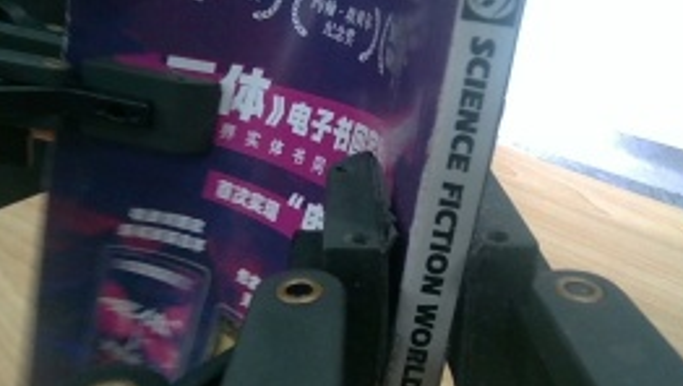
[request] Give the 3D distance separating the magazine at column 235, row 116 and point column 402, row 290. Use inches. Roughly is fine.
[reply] 4 in
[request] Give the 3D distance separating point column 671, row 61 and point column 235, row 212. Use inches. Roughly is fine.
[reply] 71 in
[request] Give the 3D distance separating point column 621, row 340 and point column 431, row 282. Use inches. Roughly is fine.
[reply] 1 in
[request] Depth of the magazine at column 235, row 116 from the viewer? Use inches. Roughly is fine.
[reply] 7 in
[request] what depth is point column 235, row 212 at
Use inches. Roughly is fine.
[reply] 7 in
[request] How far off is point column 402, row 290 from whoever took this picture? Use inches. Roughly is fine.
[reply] 3 in
